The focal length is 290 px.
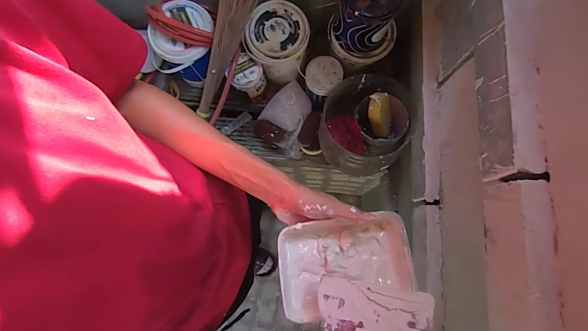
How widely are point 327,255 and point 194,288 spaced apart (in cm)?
17.3

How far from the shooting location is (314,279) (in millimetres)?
389

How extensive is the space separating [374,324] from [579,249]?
0.921ft

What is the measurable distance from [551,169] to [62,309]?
0.528m

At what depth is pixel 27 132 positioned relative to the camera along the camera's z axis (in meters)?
0.178

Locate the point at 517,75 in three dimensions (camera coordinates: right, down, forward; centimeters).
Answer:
(31.8, -12.8, 40.8)

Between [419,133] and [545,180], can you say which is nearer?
[545,180]

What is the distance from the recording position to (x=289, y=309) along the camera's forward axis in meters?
0.356

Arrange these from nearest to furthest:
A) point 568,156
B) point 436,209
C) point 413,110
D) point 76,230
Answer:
point 76,230 < point 568,156 < point 436,209 < point 413,110

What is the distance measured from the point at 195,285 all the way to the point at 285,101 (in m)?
0.628

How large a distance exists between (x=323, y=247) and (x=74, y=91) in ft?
1.028

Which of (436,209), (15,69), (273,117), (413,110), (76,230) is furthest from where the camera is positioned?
(273,117)

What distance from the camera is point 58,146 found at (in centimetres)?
19.6

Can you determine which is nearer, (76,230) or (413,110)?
(76,230)

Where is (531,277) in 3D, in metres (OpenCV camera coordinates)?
(0.283, 0.134, 0.340)

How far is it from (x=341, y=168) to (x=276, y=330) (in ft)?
2.922

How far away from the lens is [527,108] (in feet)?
1.292

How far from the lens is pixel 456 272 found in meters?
0.556

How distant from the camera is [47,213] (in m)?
0.190

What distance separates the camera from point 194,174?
399mm

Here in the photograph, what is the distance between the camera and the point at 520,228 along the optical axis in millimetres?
358

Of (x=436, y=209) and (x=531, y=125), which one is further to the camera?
(x=436, y=209)

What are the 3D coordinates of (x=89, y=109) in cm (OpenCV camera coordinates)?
(-15.5, -4.2, 22.7)
